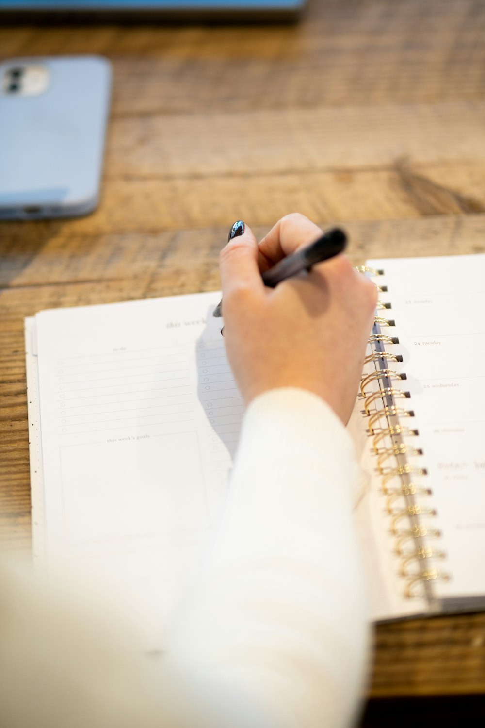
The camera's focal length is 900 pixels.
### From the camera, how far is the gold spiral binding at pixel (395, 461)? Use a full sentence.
Looking through the camera, the gold spiral binding at pixel (395, 461) is about 0.473 m away.

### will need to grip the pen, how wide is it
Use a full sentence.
A grasp on the pen requires a jaw opening of about 0.011 m.

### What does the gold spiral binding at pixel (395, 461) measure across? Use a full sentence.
The width of the gold spiral binding at pixel (395, 461) is 0.023 m.

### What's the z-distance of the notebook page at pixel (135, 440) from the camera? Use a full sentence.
From where the picture was taken, the notebook page at pixel (135, 440) is about 0.490 m away.

